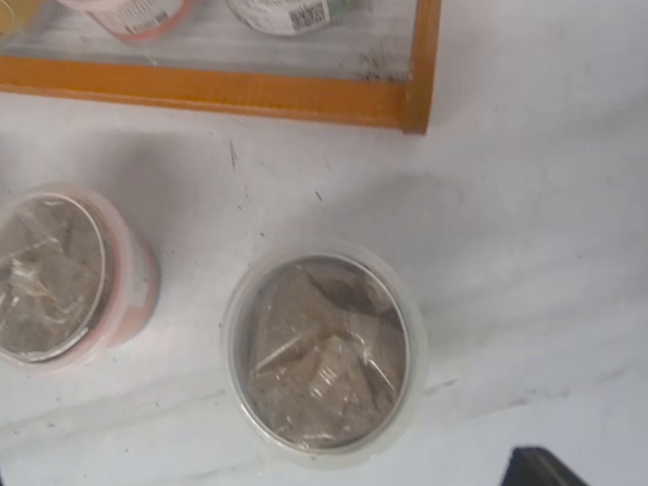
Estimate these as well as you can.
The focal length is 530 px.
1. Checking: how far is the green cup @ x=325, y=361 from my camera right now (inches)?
Roughly 8.0 inches from the viewpoint.
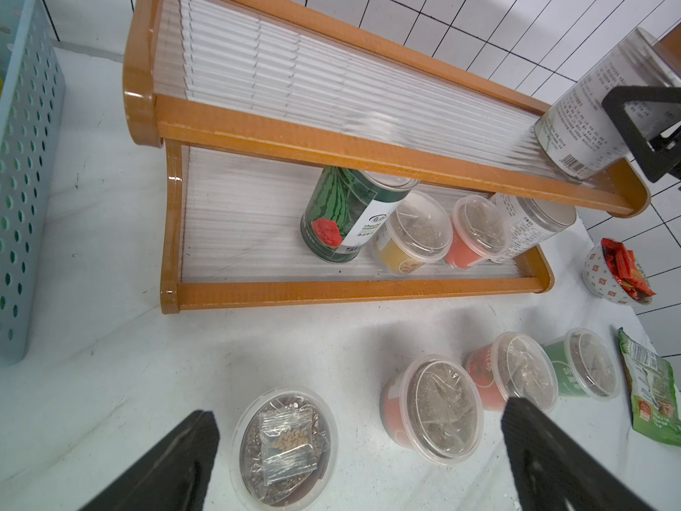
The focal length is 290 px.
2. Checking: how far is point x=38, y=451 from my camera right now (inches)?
Roughly 7.0 inches from the viewpoint.
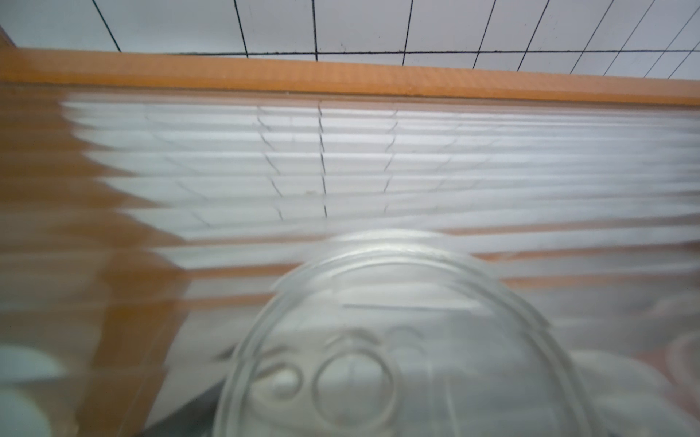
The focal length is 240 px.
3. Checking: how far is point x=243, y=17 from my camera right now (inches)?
Roughly 7.7 inches from the viewpoint.
